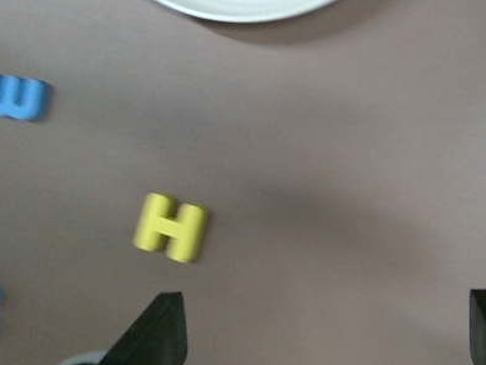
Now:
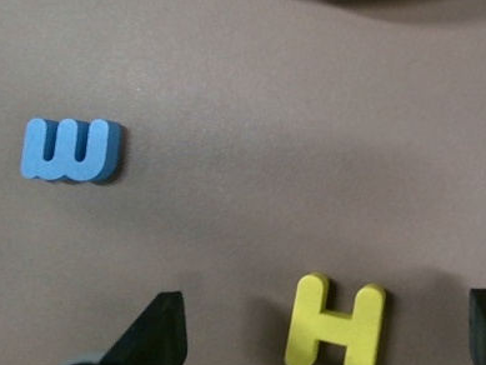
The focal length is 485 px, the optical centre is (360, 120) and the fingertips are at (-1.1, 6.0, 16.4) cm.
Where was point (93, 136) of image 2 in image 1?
[28, 90]
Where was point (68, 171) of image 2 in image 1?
[9, 111]
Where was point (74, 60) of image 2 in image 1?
[14, 35]
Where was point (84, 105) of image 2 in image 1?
[21, 67]
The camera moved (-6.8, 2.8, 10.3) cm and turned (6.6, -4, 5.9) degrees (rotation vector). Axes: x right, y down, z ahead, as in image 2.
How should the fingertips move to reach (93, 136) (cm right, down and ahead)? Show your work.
In image 1: (28, 90)
Lens distortion: small
Corrected for the turn = (28, 90) rotated by (-6.6, 4, -5.9) degrees = (76, 177)
Parallax in y = 177 − 136 = 41 px
Pixels from centre = 177 − 120 = 57 px
Depth = (focal length × move down − pixels from centre × move ahead) / parallax = (485 × 2.8 − 57 × 10.3) / 41 = (1358 − 587.1) / 41 = 770.9 / 41 = 18.8 cm
Right of the camera = (x − centre x) × depth / focal length = (93 − 360) × 18.8 / 485 = -10.3 cm
Down from the camera = (y − centre y) × depth / focal length = (136 − 120) × 18.8 / 485 = 0.6 cm
From the fingertips = (right, down, depth) − fingertips = (-10.3, 0.6, 18.8) − (-1.1, 6.0, 16.4) = (-9.2, -5.4, 2.4) cm
Would closing now pinch that exact spot? no
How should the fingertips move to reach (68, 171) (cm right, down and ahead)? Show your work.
In image 1: (9, 111)
Lens distortion: small
Corrected for the turn = (9, 111) rotated by (-6.6, 4, -5.9) degrees = (59, 199)
Parallax in y = 199 − 171 = 28 px
Pixels from centre = 199 − 120 = 79 px
Depth = (focal length × move down − pixels from centre × move ahead) / parallax = (485 × 2.8 − 79 × 10.3) / 28 = (1358 − 813.7) / 28 = 544.3 / 28 = 19.4 cm
Right of the camera ≈ -11.8 cm
Down from the camera ≈ 2.1 cm
From the fingertips = (right, down, depth) − fingertips = (-11.8, 2.1, 19.4) − (-1.1, 6.0, 16.4) = (-10.7, -3.9, 3.0) cm
Would closing now pinch that exact spot? no
